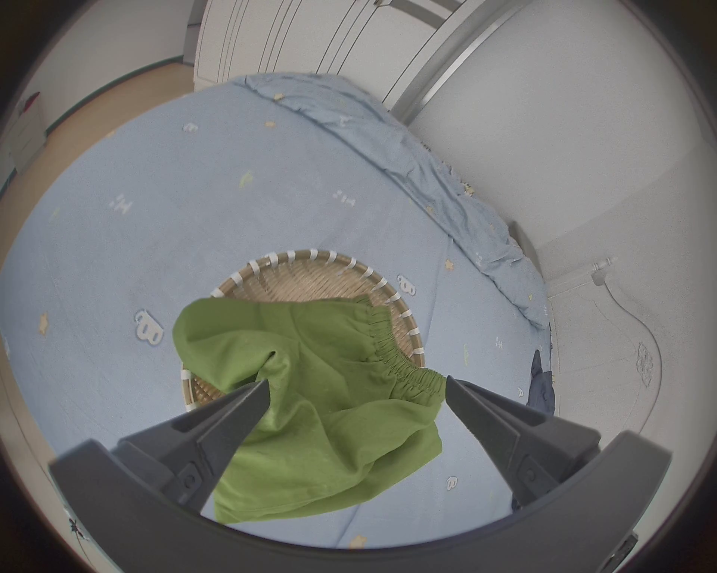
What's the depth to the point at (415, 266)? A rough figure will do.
Roughly 0.43 metres
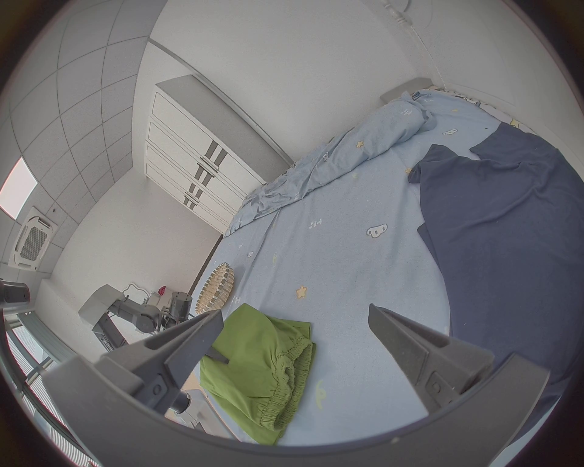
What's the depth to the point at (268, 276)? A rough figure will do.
Roughly 0.54 metres
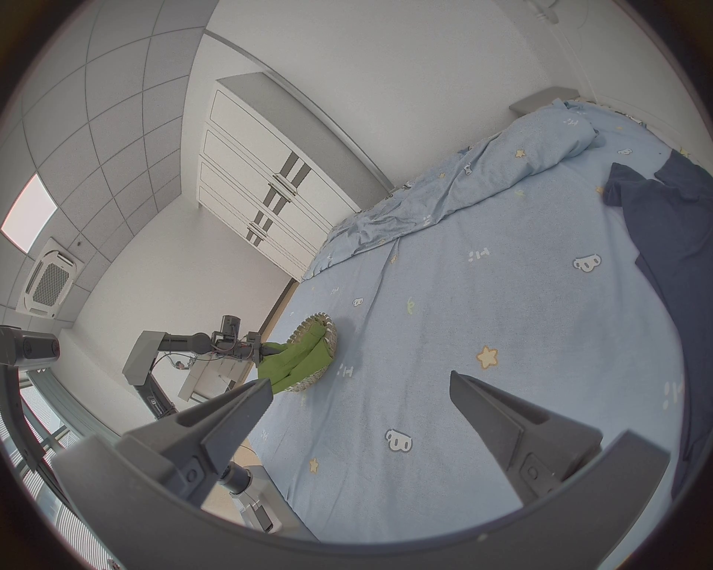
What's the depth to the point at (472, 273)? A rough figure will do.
Roughly 0.38 metres
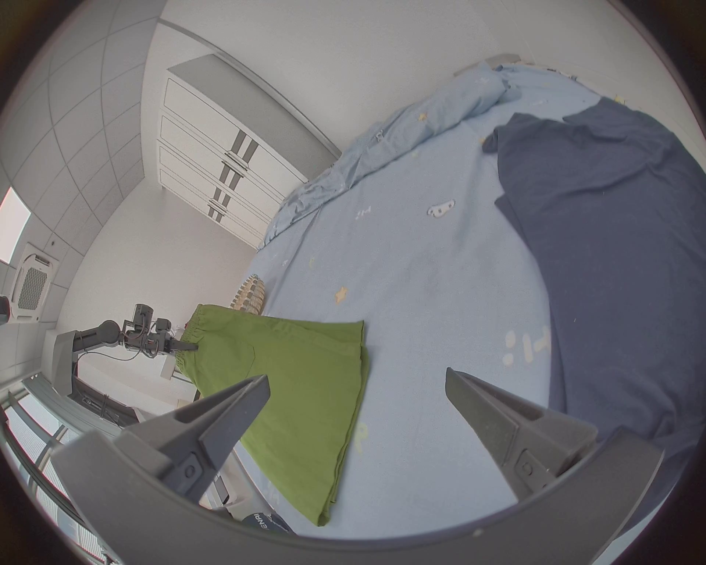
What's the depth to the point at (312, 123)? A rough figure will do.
Roughly 1.34 metres
